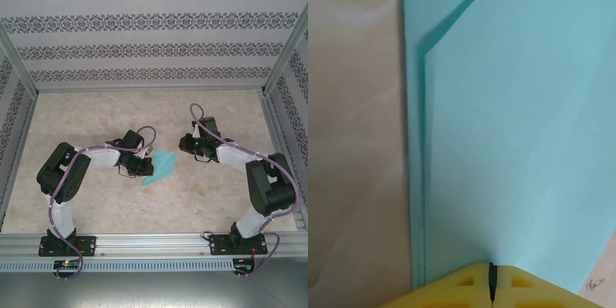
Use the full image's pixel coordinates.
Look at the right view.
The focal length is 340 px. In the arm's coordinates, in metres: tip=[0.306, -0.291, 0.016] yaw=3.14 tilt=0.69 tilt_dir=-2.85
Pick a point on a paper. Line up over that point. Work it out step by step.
Paper: pixel (539, 124)
Where the gripper would land: (487, 279)
Gap right in the picture ~ 0.016 m
Gap up in the picture ~ 0.043 m
Picture right, in the arm's axes = (cos(yaw), sin(yaw)) = (cos(3.14), sin(3.14)) = (-1.000, 0.002)
Picture up, in the arm's axes = (-sin(yaw), cos(yaw)) = (-0.002, -1.000)
Move = gap right * picture right + gap up * picture up = 0.016 * (-1.000, 0.002) + 0.043 * (-0.002, -1.000) = (-0.016, -0.043) m
Target = tip + move = (0.306, -0.291) + (-0.016, -0.043) = (0.290, -0.334) m
Distance to move = sqrt((-0.016)**2 + (-0.043)**2) = 0.046 m
Lined up before the move (within 0.02 m)? 0.046 >= 0.02, so no
